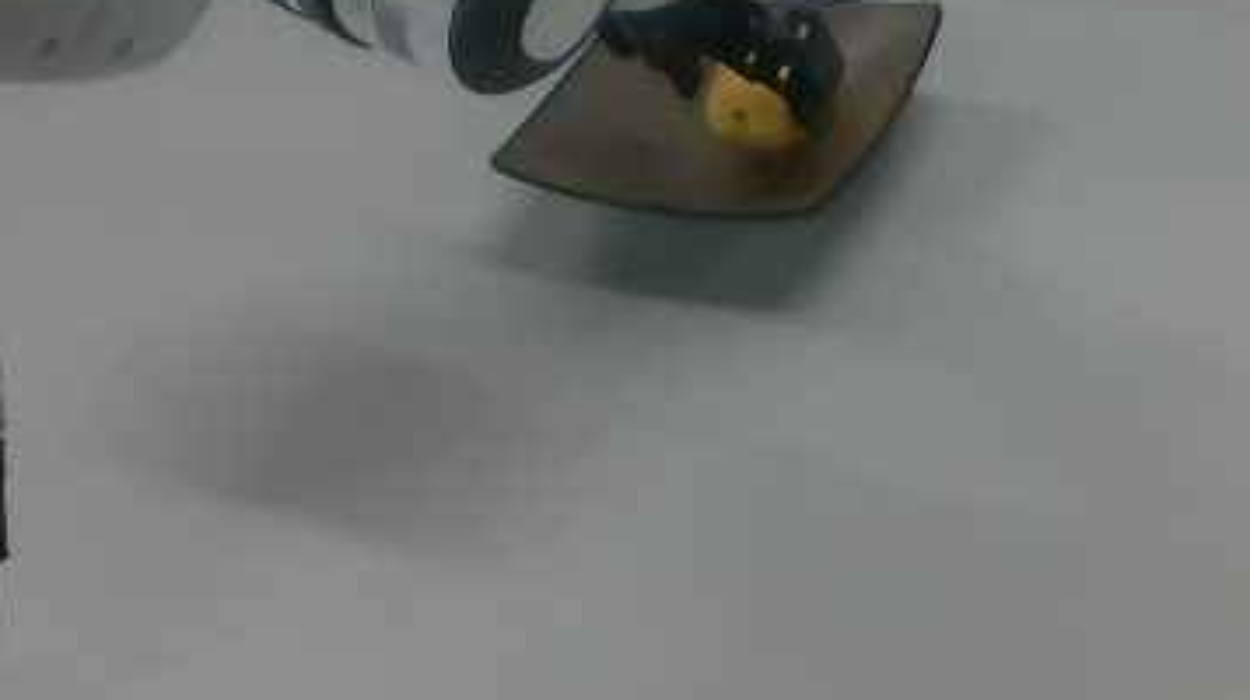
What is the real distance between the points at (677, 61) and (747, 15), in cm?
11.0
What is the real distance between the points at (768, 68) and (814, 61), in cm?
3.7
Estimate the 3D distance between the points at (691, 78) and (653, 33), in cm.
14.3
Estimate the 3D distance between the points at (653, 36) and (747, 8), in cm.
5.3
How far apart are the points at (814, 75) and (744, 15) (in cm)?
5.1
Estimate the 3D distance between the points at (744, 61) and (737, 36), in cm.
2.4
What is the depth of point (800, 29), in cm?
109.8
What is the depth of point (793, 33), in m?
1.099
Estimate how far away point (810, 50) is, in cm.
110.2
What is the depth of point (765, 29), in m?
1.106
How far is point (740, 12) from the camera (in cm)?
109.3
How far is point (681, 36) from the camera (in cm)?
108.0
